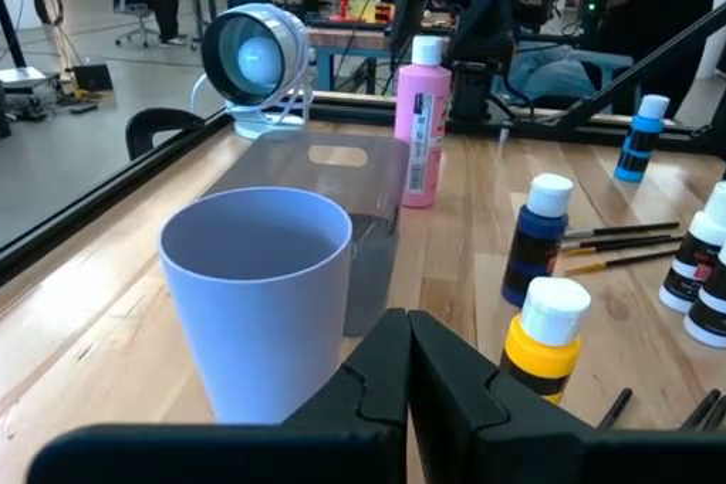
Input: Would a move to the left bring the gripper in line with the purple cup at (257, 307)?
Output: Yep
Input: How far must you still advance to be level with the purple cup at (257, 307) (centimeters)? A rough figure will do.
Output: 5 centimeters
